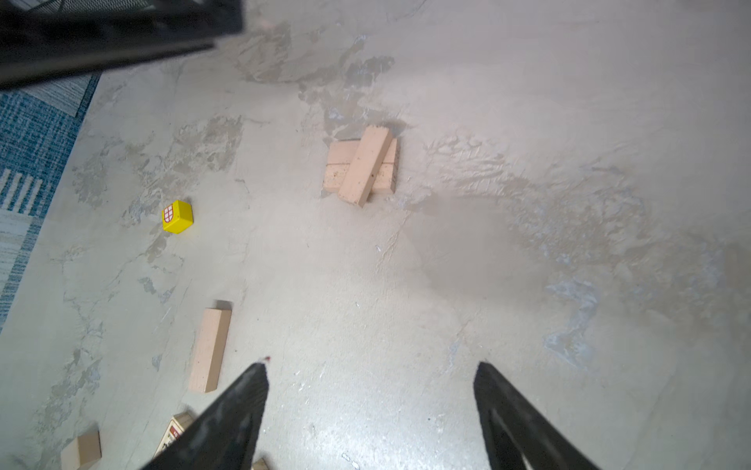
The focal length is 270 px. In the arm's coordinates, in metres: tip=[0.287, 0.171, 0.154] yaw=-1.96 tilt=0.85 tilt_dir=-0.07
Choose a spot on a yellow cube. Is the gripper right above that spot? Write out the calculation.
Yellow cube: at (177, 217)
Where the gripper would land: (425, 349)
Error right in the picture ≈ -0.293 m
Error up in the picture ≈ 0.139 m
Picture right, in the arm's axes = (cos(yaw), sin(yaw)) = (cos(-1.96), sin(-1.96)) = (-0.379, -0.925)
Picture up, in the arm's axes = (-sin(yaw), cos(yaw)) = (0.925, -0.379)
Move = error right * picture right + error up * picture up = -0.293 * (-0.379, -0.925) + 0.139 * (0.925, -0.379) = (0.240, 0.218) m
New position = tip + move = (0.287, 0.171) + (0.240, 0.218) = (0.527, 0.389) m
Distance to move = sqrt(0.240^2 + 0.218^2) = 0.324 m
Lined up (within 0.02 m)? 0.324 >= 0.02, so no
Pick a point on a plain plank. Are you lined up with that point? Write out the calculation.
Plain plank: at (211, 350)
Where the gripper would land: (425, 349)
Error right in the picture ≈ -0.215 m
Error up in the picture ≈ -0.004 m
Picture right, in the arm's axes = (cos(yaw), sin(yaw)) = (cos(-1.96), sin(-1.96)) = (-0.379, -0.925)
Picture up, in the arm's axes = (-sin(yaw), cos(yaw)) = (0.925, -0.379)
Move = error right * picture right + error up * picture up = -0.215 * (-0.379, -0.925) + (-0.004) * (0.925, -0.379) = (0.078, 0.200) m
New position = tip + move = (0.287, 0.171) + (0.078, 0.200) = (0.365, 0.371) m
Distance to move = sqrt(0.078^2 + 0.200^2) = 0.215 m
Lined up (within 0.02 m)? 0.215 >= 0.02, so no
